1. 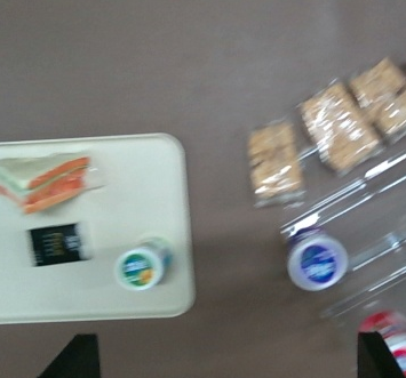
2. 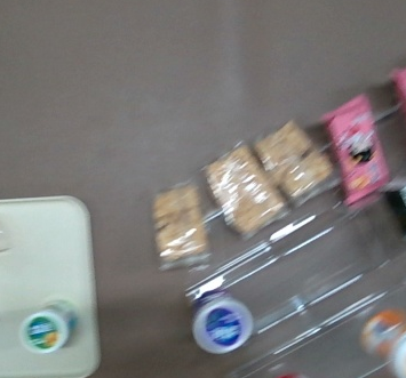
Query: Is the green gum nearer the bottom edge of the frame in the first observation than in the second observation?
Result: No.
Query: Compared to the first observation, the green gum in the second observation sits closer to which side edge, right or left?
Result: Left.
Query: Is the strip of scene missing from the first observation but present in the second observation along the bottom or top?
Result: Top.
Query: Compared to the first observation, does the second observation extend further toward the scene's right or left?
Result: Right.
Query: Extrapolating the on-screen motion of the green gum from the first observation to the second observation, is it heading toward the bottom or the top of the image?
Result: The bottom.
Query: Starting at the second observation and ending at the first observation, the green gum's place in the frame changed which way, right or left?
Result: Right.
